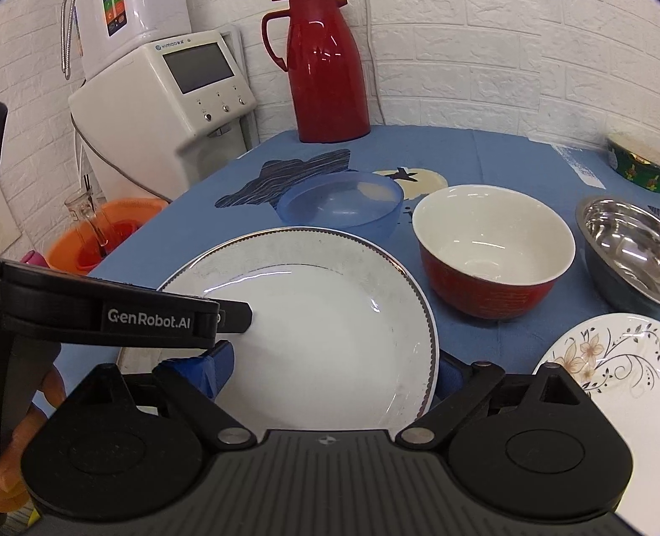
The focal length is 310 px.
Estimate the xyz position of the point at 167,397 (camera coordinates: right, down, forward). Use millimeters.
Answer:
(-42, 33, 68)

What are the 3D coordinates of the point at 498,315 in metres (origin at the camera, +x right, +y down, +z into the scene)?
(0.098, 0.027, 0.162)

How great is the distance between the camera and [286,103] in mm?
633

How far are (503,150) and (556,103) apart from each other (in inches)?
7.54

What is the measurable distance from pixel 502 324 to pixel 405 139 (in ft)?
1.328

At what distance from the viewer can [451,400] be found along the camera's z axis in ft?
0.226

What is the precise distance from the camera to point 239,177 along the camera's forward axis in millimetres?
454

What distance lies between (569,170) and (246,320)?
488 millimetres

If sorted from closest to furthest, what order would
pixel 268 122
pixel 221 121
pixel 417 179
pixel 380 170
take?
pixel 417 179, pixel 380 170, pixel 221 121, pixel 268 122

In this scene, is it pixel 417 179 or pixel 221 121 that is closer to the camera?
pixel 417 179

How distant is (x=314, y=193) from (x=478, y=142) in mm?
349

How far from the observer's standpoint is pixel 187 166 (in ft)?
1.851

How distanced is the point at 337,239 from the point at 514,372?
13.1 centimetres

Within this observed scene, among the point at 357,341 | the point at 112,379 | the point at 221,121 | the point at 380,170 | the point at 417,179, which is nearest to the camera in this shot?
the point at 112,379

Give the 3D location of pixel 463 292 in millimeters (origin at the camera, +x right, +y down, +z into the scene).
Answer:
(73, 13, 160)

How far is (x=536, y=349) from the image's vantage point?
0.530ft

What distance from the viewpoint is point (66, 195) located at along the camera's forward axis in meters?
0.663

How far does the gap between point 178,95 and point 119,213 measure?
15.25 inches

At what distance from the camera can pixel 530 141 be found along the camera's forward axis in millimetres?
461

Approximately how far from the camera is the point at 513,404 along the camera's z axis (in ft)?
0.257

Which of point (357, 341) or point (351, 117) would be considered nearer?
point (357, 341)

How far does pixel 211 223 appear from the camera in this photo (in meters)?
0.346

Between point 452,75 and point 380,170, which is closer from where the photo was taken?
point 380,170
